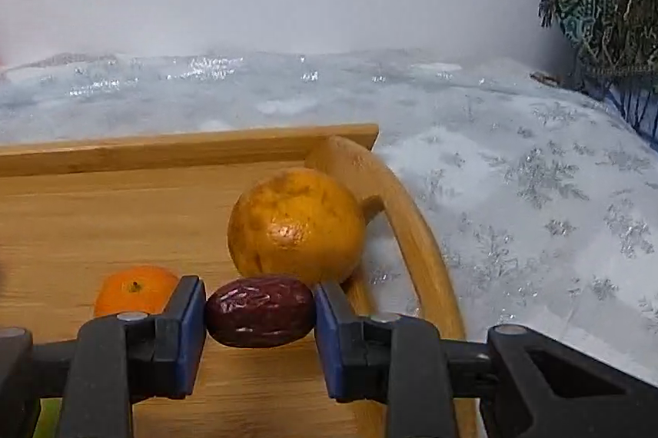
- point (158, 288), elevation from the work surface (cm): 3.0
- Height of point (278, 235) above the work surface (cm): 4.2
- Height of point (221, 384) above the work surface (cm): 0.0
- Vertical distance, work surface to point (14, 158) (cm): 1.6
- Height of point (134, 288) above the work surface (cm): 3.0
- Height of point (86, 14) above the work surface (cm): 2.2
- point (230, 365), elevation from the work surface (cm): 0.0
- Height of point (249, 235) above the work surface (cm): 3.9
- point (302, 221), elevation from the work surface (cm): 4.6
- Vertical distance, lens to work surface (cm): 15.5
